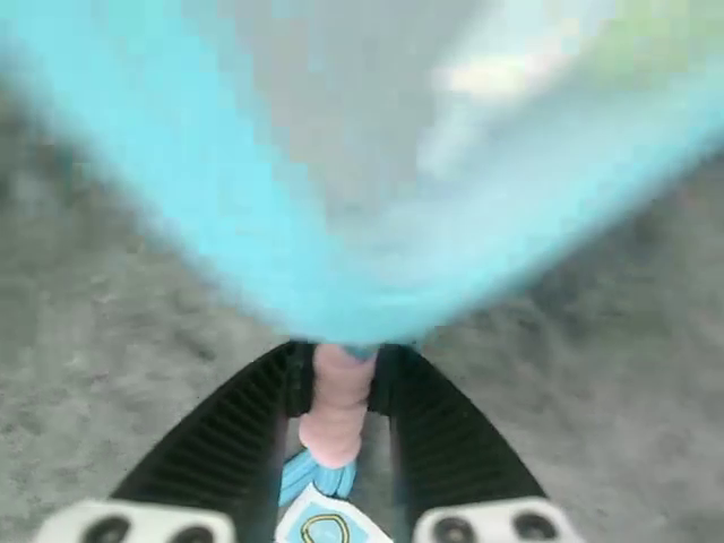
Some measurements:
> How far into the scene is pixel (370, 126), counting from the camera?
approx. 4.4 inches
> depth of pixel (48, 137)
approx. 4.5 inches
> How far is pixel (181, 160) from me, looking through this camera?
approx. 4.5 inches
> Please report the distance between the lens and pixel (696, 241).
approx. 4.8 inches
